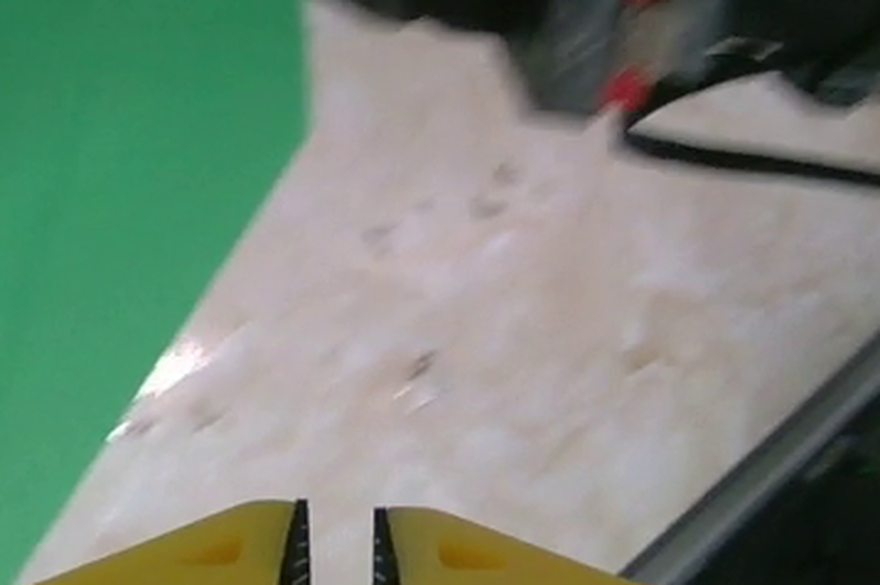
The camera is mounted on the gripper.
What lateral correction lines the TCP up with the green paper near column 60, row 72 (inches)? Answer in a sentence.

Measured sideways from the fingers, the position of the green paper near column 60, row 72 is 1.9 in left.

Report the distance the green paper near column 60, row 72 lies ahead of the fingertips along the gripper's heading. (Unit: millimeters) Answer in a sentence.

To be level with the green paper near column 60, row 72, the gripper must still advance 90 mm.

